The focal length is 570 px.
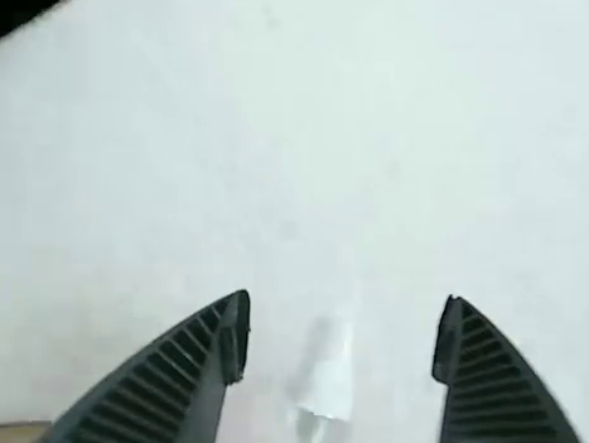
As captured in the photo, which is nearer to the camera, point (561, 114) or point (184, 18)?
point (561, 114)

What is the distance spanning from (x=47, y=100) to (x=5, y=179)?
0.056 metres

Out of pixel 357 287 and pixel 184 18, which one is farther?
pixel 184 18

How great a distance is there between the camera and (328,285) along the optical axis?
269mm

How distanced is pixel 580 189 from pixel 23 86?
0.329 meters

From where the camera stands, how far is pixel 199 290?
0.283 m

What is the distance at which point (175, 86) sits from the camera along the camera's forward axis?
13.30 inches

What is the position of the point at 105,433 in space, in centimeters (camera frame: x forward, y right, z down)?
(8.8, -3.0, 3.3)

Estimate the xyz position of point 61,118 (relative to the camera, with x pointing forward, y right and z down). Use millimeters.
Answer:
(350, -143, -63)

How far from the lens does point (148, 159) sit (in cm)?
32.1

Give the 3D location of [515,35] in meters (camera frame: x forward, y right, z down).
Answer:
(0.298, 0.114, -0.096)

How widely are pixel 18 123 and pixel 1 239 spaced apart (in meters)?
0.078

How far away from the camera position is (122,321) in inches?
11.30

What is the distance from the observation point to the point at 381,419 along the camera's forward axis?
24.3 cm

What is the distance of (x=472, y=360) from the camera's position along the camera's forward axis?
0.353 feet

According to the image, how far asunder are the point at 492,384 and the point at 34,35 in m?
0.379

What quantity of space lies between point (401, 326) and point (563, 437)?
0.549 feet

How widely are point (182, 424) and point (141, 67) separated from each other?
0.296 metres

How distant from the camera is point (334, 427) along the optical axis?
0.246 m

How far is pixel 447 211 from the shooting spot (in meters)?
0.268
